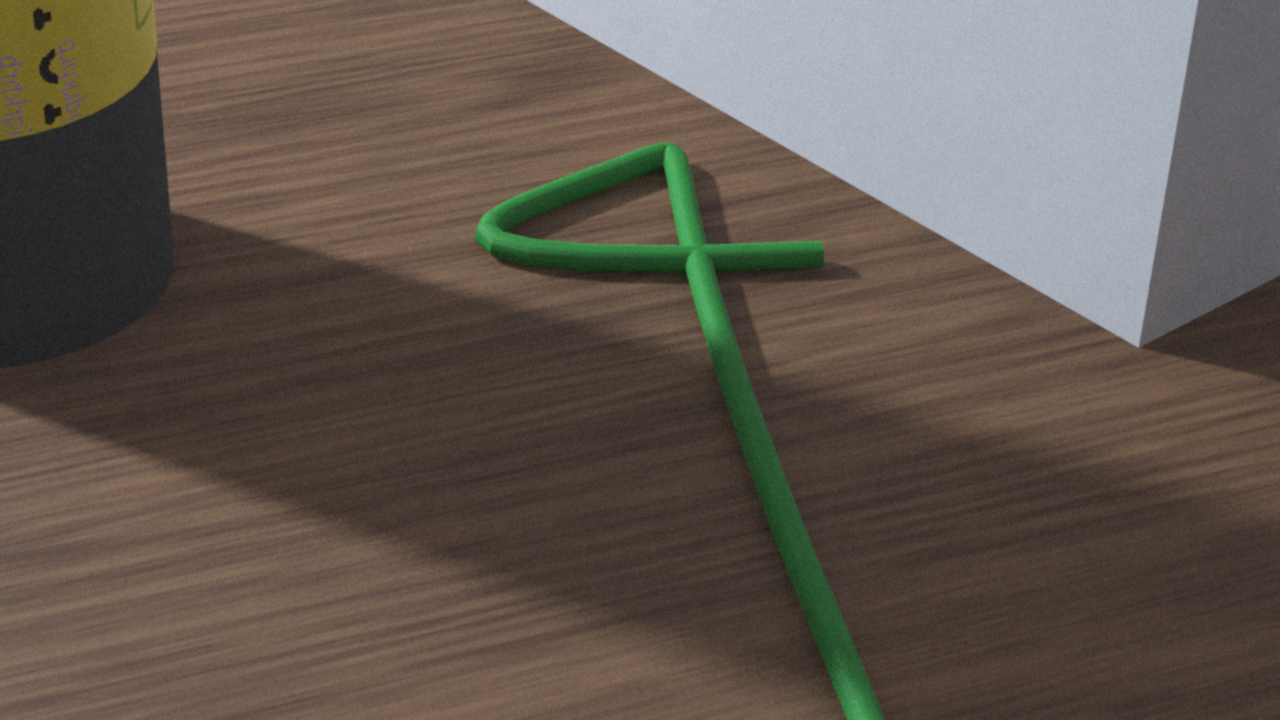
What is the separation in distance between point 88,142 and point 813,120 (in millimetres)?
136

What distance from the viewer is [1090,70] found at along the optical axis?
395mm

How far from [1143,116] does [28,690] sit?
0.189 metres

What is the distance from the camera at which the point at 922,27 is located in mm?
421

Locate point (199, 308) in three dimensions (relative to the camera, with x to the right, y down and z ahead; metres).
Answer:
(-0.072, -0.008, 0.408)

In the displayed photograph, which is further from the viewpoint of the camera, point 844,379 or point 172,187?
point 172,187

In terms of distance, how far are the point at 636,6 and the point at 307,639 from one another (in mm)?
182

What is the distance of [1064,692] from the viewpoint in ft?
1.101

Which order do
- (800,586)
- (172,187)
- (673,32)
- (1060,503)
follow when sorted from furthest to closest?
(673,32)
(172,187)
(1060,503)
(800,586)

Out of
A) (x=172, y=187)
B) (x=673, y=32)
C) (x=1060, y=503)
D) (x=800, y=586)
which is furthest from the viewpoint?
(x=673, y=32)

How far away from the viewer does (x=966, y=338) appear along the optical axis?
0.408 m

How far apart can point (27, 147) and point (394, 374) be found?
0.217ft

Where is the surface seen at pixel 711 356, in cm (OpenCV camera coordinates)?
(1.1, -0.1, 39.7)

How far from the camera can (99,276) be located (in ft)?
1.289

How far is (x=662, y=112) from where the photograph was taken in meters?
0.470

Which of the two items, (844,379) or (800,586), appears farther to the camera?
(844,379)

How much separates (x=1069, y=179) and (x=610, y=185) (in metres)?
0.084

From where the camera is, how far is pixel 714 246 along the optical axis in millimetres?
420

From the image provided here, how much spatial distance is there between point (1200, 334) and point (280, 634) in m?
0.163

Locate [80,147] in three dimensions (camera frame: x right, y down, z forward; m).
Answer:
(-0.085, -0.032, 0.379)

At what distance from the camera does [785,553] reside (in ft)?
1.160

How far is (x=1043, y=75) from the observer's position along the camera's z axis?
0.403 metres
